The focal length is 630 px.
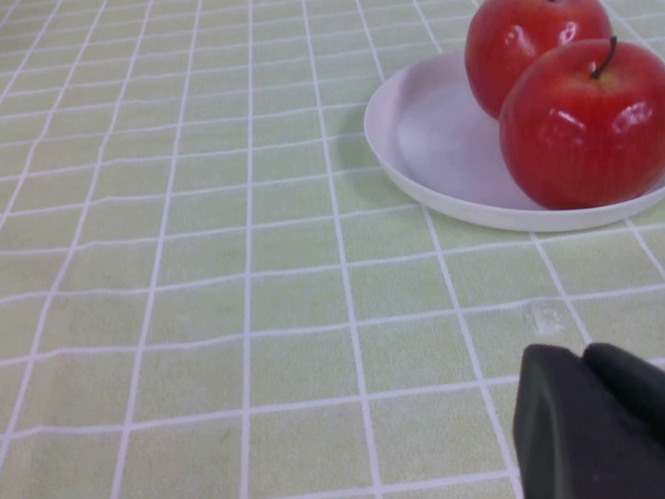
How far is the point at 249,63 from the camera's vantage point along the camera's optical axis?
0.508 m

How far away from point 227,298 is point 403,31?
311 millimetres

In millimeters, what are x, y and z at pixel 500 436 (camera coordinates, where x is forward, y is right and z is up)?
(240, 63, -71)

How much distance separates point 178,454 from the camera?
0.248m

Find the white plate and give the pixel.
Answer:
[436, 145]

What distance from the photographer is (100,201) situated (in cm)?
38.5

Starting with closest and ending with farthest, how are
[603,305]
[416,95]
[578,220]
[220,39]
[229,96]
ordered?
[603,305] → [578,220] → [416,95] → [229,96] → [220,39]

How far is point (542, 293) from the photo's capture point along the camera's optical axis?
0.291 m

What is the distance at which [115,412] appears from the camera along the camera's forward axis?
266 mm

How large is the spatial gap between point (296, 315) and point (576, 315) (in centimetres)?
12.5

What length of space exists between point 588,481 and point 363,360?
207 millimetres

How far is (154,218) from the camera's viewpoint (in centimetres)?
36.6

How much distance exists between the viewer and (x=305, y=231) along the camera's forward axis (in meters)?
0.343

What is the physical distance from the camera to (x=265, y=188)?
0.377 metres

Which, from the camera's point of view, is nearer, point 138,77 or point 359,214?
point 359,214

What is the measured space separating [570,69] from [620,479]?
25.9cm

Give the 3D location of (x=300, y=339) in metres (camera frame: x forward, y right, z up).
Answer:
(0.285, -0.014, -0.041)

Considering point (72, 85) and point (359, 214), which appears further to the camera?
point (72, 85)
